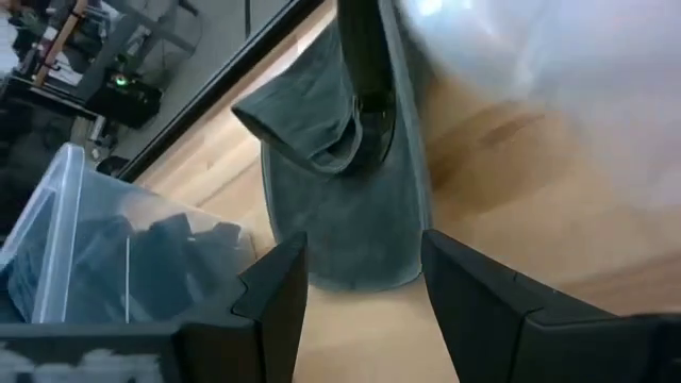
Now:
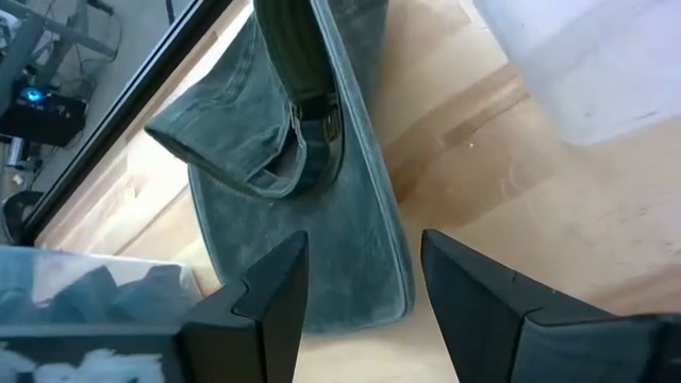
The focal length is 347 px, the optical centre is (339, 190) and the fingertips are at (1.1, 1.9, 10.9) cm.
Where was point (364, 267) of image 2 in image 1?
[397, 236]
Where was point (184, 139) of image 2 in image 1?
[262, 119]
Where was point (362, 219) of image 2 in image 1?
[401, 197]
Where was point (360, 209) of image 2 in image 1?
[400, 188]
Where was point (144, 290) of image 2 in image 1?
[212, 240]
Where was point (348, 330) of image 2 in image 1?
[376, 289]
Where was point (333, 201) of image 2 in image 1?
[378, 180]
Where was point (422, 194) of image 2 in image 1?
[456, 183]
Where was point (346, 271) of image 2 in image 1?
[382, 239]
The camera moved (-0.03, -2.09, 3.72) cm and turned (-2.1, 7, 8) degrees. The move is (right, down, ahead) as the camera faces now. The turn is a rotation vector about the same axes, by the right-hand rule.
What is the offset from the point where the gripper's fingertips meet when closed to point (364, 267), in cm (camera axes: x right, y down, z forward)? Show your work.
Same point in image 1: (397, 236)
Lens distortion: small
Corrected for the turn = (397, 236) rotated by (2.1, -7, -8) degrees = (359, 217)
Disparity in y = 217 - 267 = -50 px
Pixels from centre = 217 - 190 = 27 px
Depth = (focal length × move down - pixels from centre × move ahead) / disparity = (347 × (-2.09) - 27 × 3.72) / (-50) = (-725.23 - 100.44) / (-50) = -825.67 / (-50) = 16.5 cm
Right of the camera = (x - centre x) × depth / focal length = (364 - 339) × 16.5 / 347 = 1.2 cm
Down from the camera = (y - centre y) × depth / focal length = (267 - 190) × 16.5 / 347 = 3.7 cm
Offset = (right, down, depth) - fingertips = (1.2, 3.7, 16.5) - (1.1, 1.9, 10.9) = (0.1, 1.8, 5.6) cm
Between the fingers? no
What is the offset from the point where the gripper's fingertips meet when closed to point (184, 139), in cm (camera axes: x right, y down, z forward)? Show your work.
Same point in image 1: (262, 119)
Lens distortion: small
Corrected for the turn = (262, 119) rotated by (2.1, -7, -8) degrees = (205, 118)
Disparity in x = 205 - 184 = 21 px
Pixels from centre = 205 - 339 = -134 px
Depth = (focal length × move right - pixels from centre × move ahead) / disparity = (347 × (-0.03) - (-134) × 3.72) / 21 = (-10.41 - (-498.48)) / 21 = 488.07 / 21 = 23.2 cm
Right of the camera = (x - centre x) × depth / focal length = (184 - 339) × 23.2 / 347 = -10.4 cm
Down from the camera = (y - centre y) × depth / focal length = (139 - 190) × 23.2 / 347 = -3.4 cm
Offset = (right, down, depth) - fingertips = (-10.4, -3.4, 23.2) - (1.1, 1.9, 10.9) = (-11.5, -5.3, 12.3) cm
Between the fingers? no
